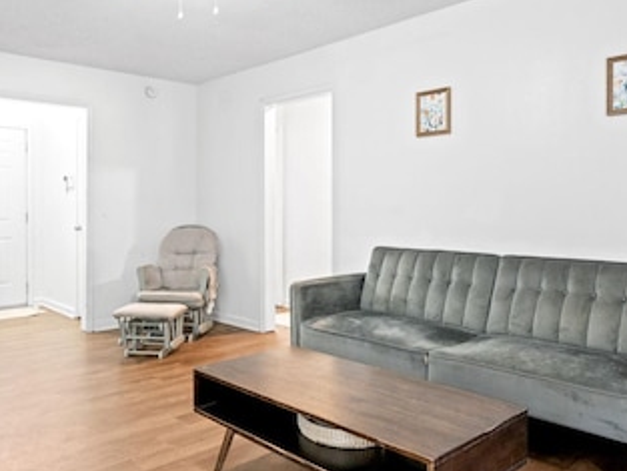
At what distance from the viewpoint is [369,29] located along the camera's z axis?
165 inches

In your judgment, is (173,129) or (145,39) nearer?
(145,39)

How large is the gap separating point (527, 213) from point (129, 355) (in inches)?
119

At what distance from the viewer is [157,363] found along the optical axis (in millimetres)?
4138

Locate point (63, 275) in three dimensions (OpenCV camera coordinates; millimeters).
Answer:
(-2736, 430, 5962)

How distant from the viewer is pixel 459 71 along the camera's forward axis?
3.77 meters

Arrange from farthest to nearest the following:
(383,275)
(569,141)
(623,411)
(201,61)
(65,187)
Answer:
(65,187) → (201,61) → (383,275) → (569,141) → (623,411)

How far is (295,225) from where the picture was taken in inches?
257

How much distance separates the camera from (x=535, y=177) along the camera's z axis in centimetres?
346

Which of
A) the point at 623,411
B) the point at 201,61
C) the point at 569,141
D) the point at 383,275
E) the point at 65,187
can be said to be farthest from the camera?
the point at 65,187

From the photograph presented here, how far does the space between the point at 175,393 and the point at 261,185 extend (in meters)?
2.32

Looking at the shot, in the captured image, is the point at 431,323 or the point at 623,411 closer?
the point at 623,411

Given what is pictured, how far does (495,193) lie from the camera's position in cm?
364

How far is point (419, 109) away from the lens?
13.1 feet

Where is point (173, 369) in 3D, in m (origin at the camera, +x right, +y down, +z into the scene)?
(-1.01, 0.95, 3.99)

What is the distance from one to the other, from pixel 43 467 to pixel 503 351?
7.25 ft

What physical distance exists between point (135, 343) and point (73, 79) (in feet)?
8.24

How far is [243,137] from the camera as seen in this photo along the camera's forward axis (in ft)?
17.8

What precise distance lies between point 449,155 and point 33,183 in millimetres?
4847

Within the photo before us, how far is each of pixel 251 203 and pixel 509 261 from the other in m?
2.66

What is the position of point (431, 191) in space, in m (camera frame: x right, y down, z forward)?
(0.79, -0.31, 3.95)

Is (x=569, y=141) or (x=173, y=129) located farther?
(x=173, y=129)

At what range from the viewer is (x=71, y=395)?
133 inches
